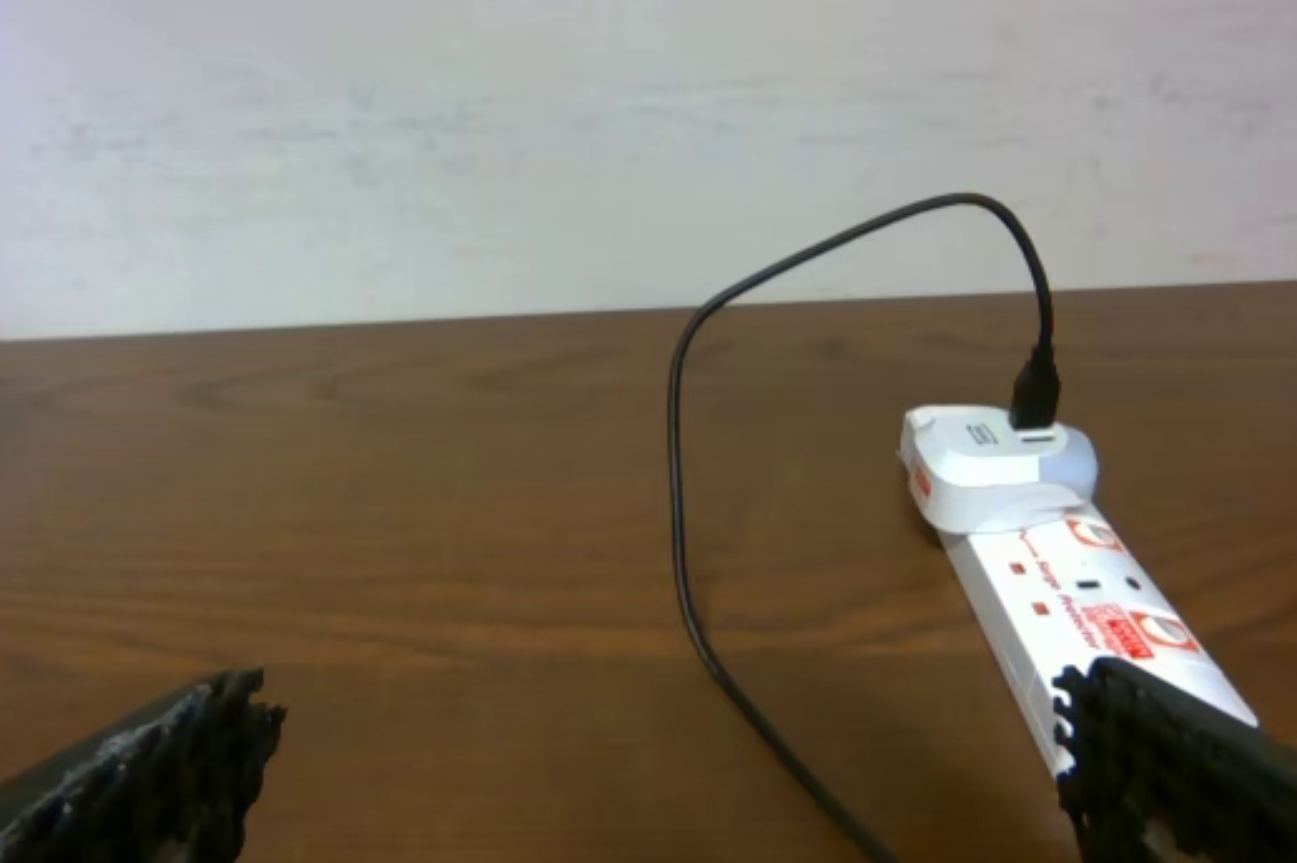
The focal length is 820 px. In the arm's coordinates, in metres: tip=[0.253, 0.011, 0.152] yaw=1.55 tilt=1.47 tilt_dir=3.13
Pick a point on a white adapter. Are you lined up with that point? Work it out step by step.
White adapter: pixel (1069, 605)
Going straight down, the gripper lands: below the picture
Error right in the picture ≈ 0.144 m
Error up in the picture ≈ 0.166 m
Picture right, in the arm's axes = (cos(yaw), sin(yaw)) = (cos(1.55), sin(1.55)) = (0.021, 1.000)
Picture up, in the arm's axes = (-sin(yaw), cos(yaw)) = (-1.000, 0.021)
Move = error right × picture right + error up × picture up = 0.144 × (0.021, 1.000) + 0.166 × (-1.000, 0.021) = (-0.163, 0.147) m
New position = tip + move = (0.253, 0.011) + (-0.163, 0.147) = (0.090, 0.158) m
Length of the move = √((-0.163)² + 0.147²) = 0.219 m
Lined up (within 0.02 m)? 0.219 ≥ 0.02, so no
